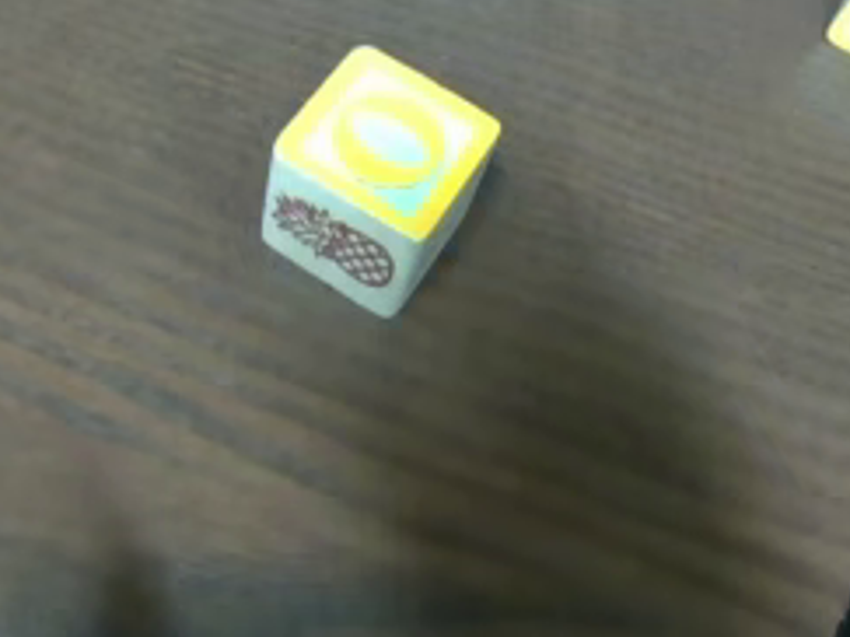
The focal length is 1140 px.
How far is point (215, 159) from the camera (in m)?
0.22
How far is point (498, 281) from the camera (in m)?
0.22
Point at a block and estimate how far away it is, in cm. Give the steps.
Location: (386, 141)
Endpoints: (309, 272), (433, 81)
Size in pixels = √((433 − 309)² + (272 − 81)²) = 228 px
Physical size ≈ 4.0 cm
Distance from the camera = focal length × physical size ÷ size in pixels = 1140 × 4.0 ÷ 228 = 20.0 cm
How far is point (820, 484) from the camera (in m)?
0.20
